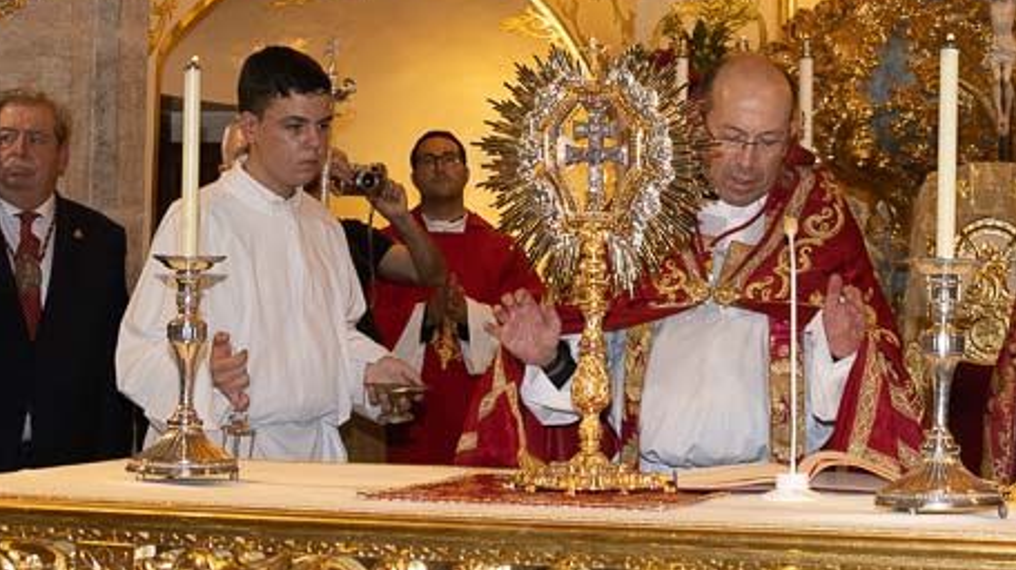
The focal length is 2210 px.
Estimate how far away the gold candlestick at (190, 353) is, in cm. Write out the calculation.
Endpoints: (184, 252), (184, 482)
True size ≈ 37.3 cm
Apparent size = 482 − 252 = 230 px
Depth = focal length × true size / apparent size = 2210 × 37.3 / 230 = 358.4 cm
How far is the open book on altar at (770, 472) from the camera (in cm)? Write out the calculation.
Endpoints: (677, 472), (901, 470)
True size ≈ 35.8 cm
Apparent size = √((901 − 677)² + (472 − 470)²) = 224 px
Depth = focal length × true size / apparent size = 2210 × 35.8 / 224 = 353.2 cm
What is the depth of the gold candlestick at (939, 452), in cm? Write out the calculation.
Endpoints: (941, 259), (941, 514)
True size ≈ 35.4 cm
Apparent size = 514 − 259 = 255 px
Depth = focal length × true size / apparent size = 2210 × 35.4 / 255 = 306.8 cm
